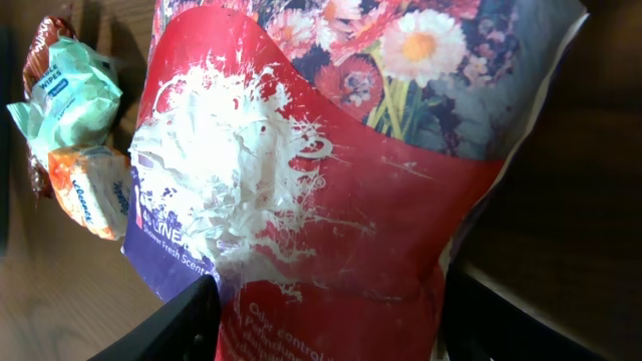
### Checking alignment with the teal packet: does the arm go left or right? Use a full sentence.
To center on the teal packet, the arm must translate left.

### From the fingertips, how far forward (along the gripper axis) is the teal packet? Use a full sentence.
The along-axis distance from the fingertips to the teal packet works out to 14.0 cm.

